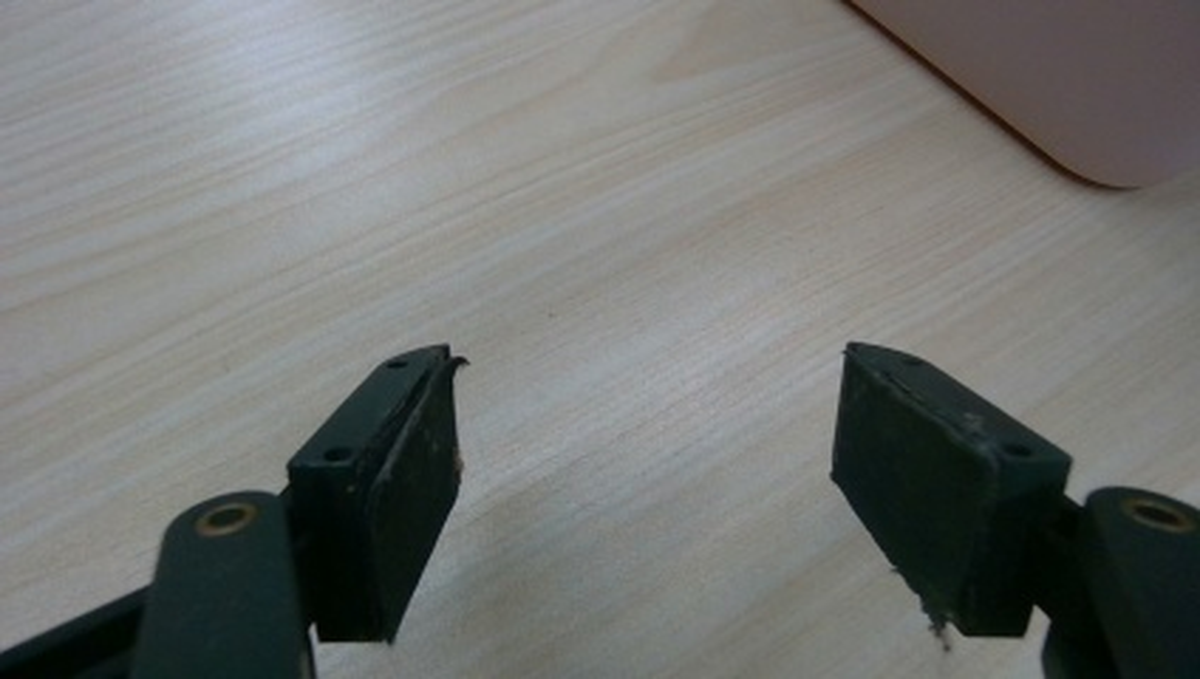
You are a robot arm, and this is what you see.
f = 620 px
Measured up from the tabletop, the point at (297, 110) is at 0.0 centimetres.
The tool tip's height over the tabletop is 2.3 centimetres.
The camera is 12.7 centimetres above the tabletop.
